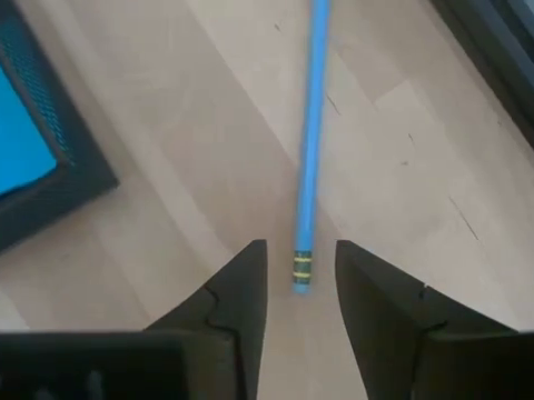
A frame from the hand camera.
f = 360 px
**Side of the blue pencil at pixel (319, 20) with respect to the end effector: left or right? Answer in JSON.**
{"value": "right"}

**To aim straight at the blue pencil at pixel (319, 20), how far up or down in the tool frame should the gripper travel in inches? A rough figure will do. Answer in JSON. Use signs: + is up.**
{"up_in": 3}

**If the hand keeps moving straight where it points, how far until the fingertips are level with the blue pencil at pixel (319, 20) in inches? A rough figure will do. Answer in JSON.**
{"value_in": 4}

